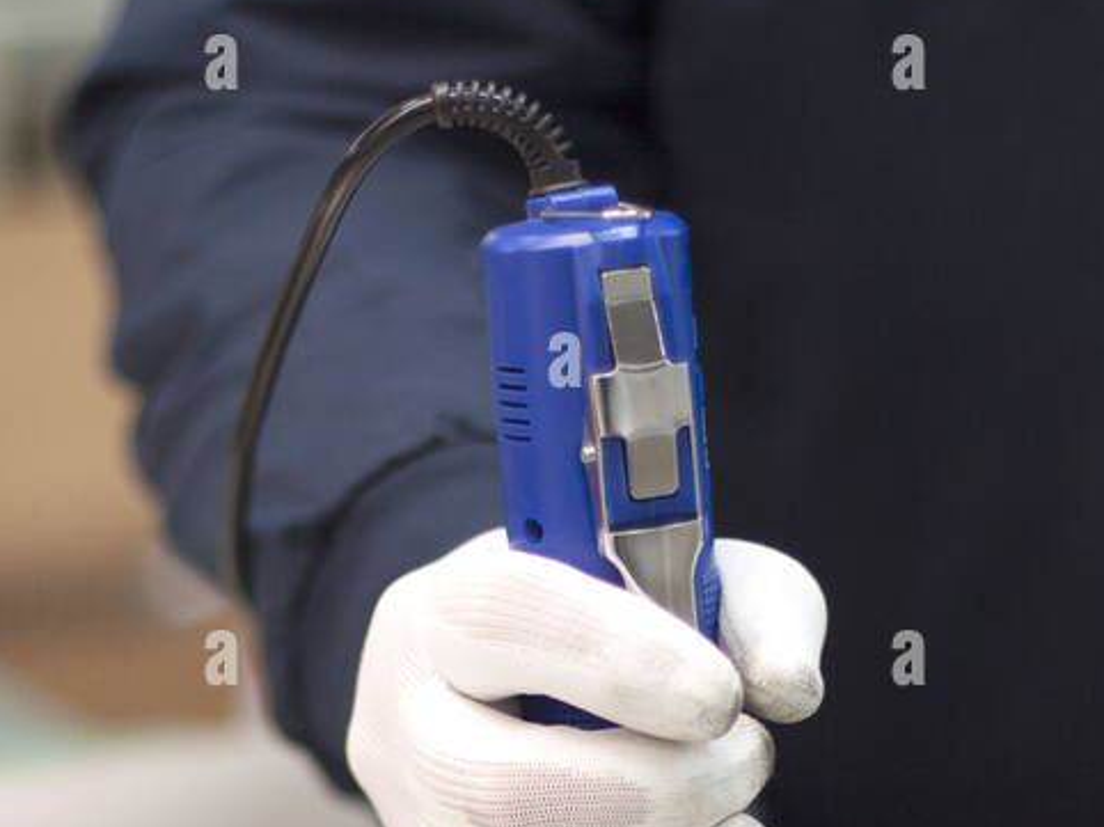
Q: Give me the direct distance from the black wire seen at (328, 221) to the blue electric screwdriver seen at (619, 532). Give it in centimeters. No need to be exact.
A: Roughly 12 centimeters.
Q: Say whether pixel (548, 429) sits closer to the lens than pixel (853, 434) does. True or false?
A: True.
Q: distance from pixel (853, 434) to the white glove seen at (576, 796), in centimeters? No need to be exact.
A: Roughly 31 centimeters.
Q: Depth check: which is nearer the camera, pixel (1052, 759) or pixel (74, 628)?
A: Pixel (1052, 759).
